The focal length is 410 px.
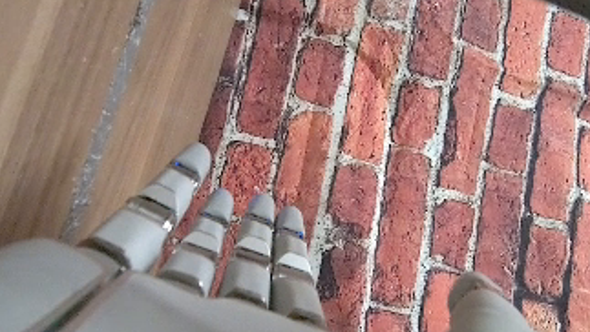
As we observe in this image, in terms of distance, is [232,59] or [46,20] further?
[232,59]

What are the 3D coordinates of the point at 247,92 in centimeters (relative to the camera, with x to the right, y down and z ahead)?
(-5.8, -8.2, 50.9)

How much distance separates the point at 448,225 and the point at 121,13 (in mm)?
439

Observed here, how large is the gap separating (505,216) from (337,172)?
0.767ft

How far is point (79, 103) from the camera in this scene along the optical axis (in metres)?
0.19

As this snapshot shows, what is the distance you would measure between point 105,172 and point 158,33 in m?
0.09

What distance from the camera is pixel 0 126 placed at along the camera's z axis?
0.14 meters

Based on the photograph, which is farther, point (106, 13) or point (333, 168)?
point (333, 168)

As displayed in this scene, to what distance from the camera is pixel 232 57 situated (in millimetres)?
516

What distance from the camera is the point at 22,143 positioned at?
157 mm

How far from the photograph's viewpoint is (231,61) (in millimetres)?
515

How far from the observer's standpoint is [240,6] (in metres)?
0.53

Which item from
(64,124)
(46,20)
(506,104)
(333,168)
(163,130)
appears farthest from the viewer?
(506,104)

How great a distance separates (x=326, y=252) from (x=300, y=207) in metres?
0.06

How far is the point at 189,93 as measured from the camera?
0.40m

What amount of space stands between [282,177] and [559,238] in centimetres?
37.9

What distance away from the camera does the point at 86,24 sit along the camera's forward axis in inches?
7.15

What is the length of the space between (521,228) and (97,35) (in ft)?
1.74

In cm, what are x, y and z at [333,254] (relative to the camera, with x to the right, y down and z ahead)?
(4.6, 9.8, 47.3)

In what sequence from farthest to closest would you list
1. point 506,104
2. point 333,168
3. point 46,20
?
point 506,104 > point 333,168 > point 46,20

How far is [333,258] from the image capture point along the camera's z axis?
47.2 cm

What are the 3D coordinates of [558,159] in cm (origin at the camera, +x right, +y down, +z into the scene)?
(36.1, -0.7, 55.5)

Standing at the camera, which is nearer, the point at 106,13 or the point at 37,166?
the point at 37,166
